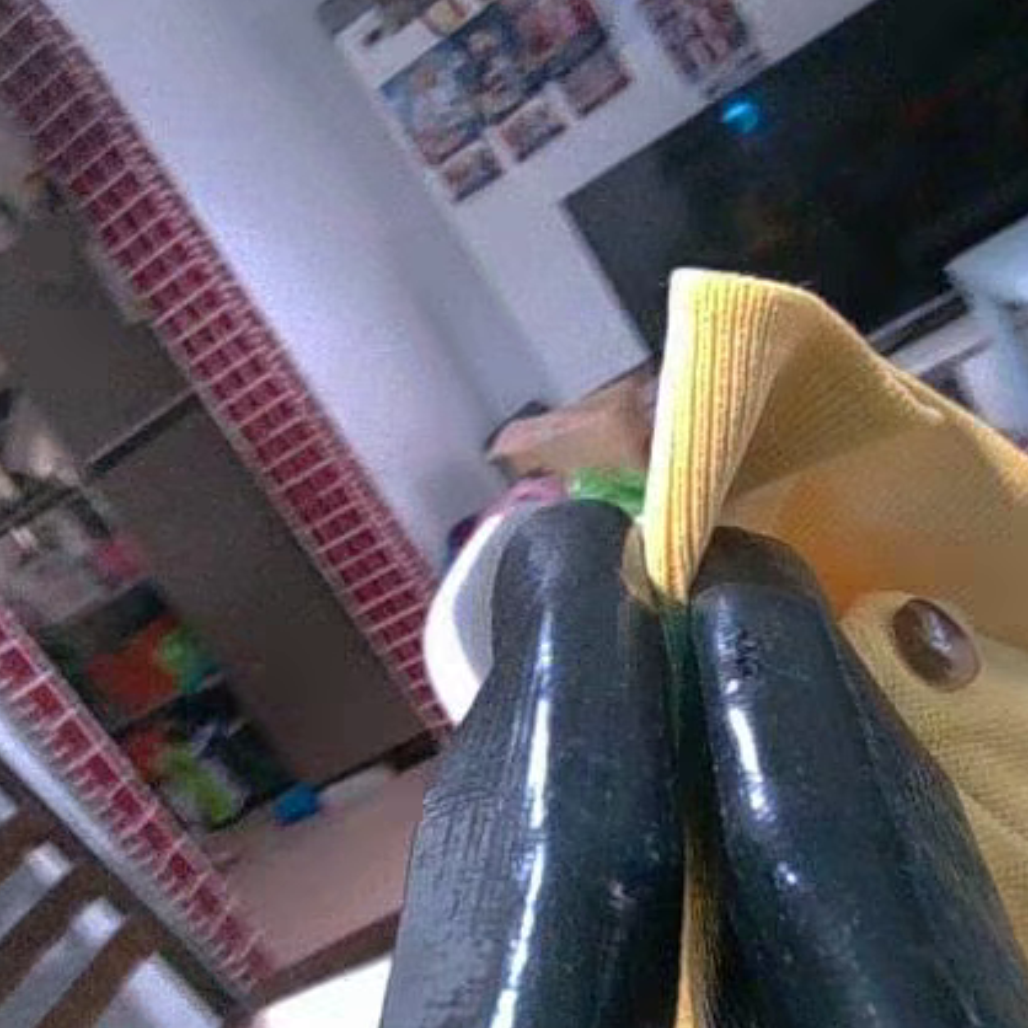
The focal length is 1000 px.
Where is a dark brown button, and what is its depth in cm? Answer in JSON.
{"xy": [938, 652], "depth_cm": 10.8}
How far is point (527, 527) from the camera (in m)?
0.083
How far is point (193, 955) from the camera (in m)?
1.038
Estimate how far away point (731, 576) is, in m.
0.079
